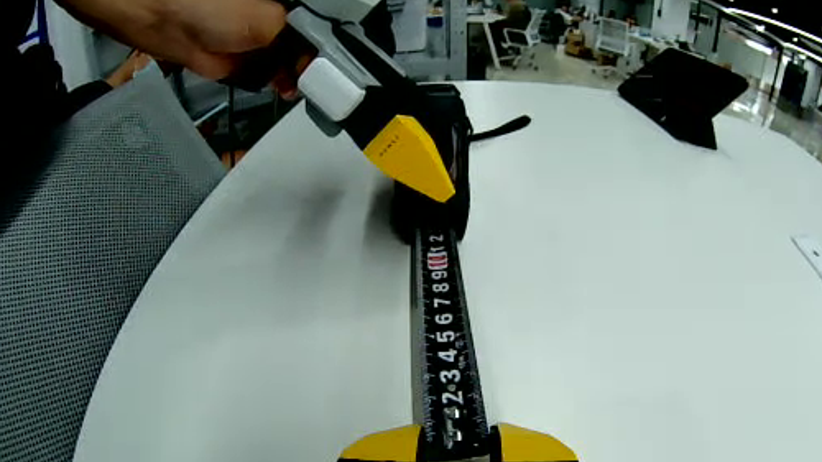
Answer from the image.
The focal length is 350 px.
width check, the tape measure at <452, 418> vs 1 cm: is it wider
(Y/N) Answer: Y.
